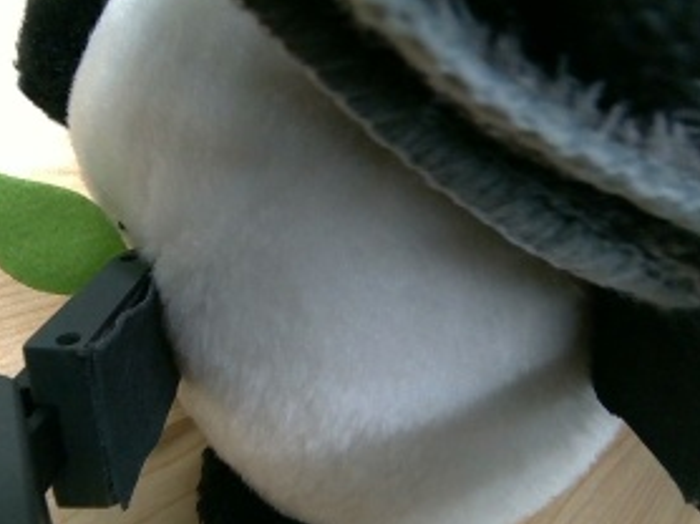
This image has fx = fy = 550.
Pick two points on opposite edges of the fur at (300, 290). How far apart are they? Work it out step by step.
Real span ~ 10.4 cm
Endpoints: (71, 101), (550, 498)
Apparent span = sqrt((550 - 71)**2 + (498 - 101)**2) = 622 px
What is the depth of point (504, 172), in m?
0.068
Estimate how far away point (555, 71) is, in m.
0.062
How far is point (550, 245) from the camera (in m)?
0.071
